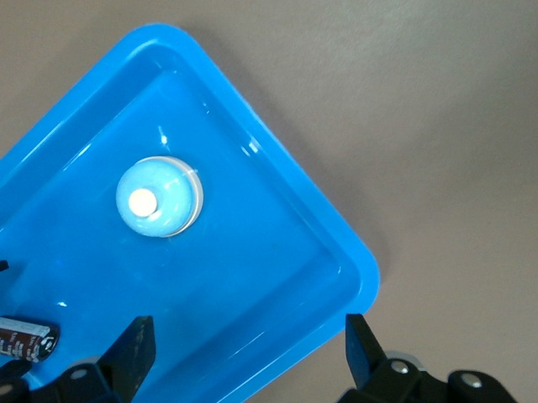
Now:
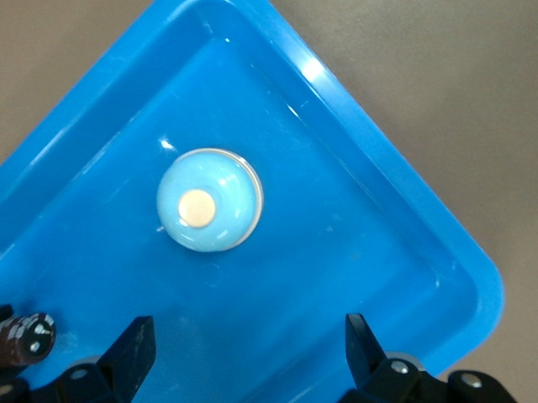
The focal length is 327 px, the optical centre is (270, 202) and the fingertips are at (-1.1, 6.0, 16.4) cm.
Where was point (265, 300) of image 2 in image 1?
[205, 279]
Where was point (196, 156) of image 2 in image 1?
[148, 162]
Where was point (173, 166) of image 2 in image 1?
[130, 169]
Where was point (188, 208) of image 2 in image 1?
[136, 203]
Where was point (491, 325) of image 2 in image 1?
[369, 300]
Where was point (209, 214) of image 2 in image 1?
[152, 207]
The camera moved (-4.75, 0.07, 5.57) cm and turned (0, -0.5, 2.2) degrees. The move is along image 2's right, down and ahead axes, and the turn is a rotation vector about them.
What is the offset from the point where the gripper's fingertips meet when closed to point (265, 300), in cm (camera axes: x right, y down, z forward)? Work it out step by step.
In image 1: (205, 279)
Lens distortion: small
With the camera's turn undone = (205, 279) rotated by (0, 0.5, -2.2) degrees = (211, 281)
Shift in x = 211 − 265 = -54 px
Pixels from centre = 211 − 270 = -59 px
Depth = (focal length × move right − pixels from centre × move ahead) ÷ shift = (327 × (-4.75) − (-59) × 5.57) ÷ (-54) = (-1553.25 − (-328.63)) ÷ (-54) = -1224.62 ÷ (-54) = 22.7 cm
Right of the camera = (x − centre x) × depth ÷ focal length = (265 − 270) × 22.7 ÷ 327 = -0.3 cm
Down from the camera = (y − centre y) × depth ÷ focal length = (300 − 202) × 22.7 ÷ 327 = 6.8 cm
Offset = (right, down, depth) − fingertips = (-0.3, 6.8, 22.7) − (-1.1, 6.0, 16.4) = (0.8, 0.8, 6.3) cm
Between the fingers? no
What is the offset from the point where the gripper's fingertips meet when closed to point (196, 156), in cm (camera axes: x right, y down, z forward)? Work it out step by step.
In image 1: (148, 162)
Lens distortion: small
With the camera's turn undone = (148, 162) rotated by (0, 0.5, -2.2) degrees = (150, 167)
Shift in x = 150 − 196 = -46 px
Pixels from centre = 150 − 270 = -120 px
Depth = (focal length × move right − pixels from centre × move ahead) ÷ shift = (327 × (-4.75) − (-120) × 5.57) ÷ (-46) = (-1553.25 − (-668.4)) ÷ (-46) = -884.85 ÷ (-46) = 19.2 cm
Right of the camera = (x − centre x) × depth ÷ focal length = (196 − 270) × 19.2 ÷ 327 = -4.3 cm
Down from the camera = (y − centre y) × depth ÷ focal length = (156 − 202) × 19.2 ÷ 327 = -2.7 cm
Offset = (right, down, depth) − fingertips = (-4.3, -2.7, 19.2) − (-1.1, 6.0, 16.4) = (-3.2, -8.7, 2.8) cm
Between the fingers? no
